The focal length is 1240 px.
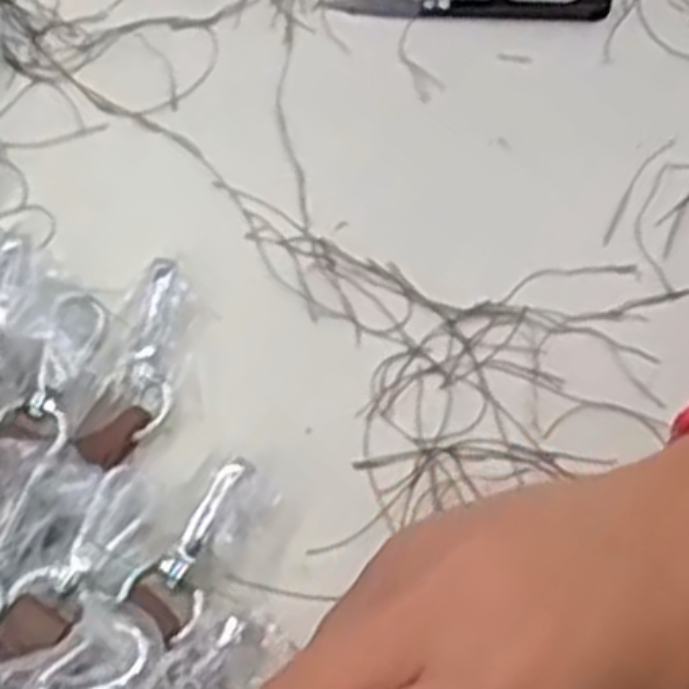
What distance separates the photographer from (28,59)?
0.430 meters

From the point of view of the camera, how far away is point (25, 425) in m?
0.357

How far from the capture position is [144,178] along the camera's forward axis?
412 millimetres

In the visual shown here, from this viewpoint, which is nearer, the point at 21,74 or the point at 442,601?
the point at 442,601

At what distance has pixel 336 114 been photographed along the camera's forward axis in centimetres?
42.1

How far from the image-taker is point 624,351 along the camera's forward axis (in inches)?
15.19

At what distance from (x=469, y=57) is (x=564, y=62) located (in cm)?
3.3

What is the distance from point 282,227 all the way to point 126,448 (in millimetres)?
91

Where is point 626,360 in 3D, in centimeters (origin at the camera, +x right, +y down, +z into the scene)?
(8.7, 0.5, 38.4)

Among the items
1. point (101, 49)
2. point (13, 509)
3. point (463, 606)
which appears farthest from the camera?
point (101, 49)

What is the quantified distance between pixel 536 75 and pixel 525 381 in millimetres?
117

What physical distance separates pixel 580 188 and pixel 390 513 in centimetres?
13.1

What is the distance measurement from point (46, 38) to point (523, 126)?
0.171 metres

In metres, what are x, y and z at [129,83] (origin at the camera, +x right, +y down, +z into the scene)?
(-0.074, -0.090, 0.426)

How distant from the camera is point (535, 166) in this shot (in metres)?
0.413

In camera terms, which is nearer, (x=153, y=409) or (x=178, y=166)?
(x=153, y=409)

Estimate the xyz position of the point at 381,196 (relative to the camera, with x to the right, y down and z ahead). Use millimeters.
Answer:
(12, -49, 408)

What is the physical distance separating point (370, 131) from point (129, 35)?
9.3cm

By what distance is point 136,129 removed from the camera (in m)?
0.419

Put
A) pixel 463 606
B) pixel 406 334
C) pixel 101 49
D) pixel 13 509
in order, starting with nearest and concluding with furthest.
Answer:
pixel 463 606
pixel 13 509
pixel 406 334
pixel 101 49

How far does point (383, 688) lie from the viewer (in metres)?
0.259

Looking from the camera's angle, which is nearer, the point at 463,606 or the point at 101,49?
the point at 463,606

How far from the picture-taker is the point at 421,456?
0.367 m
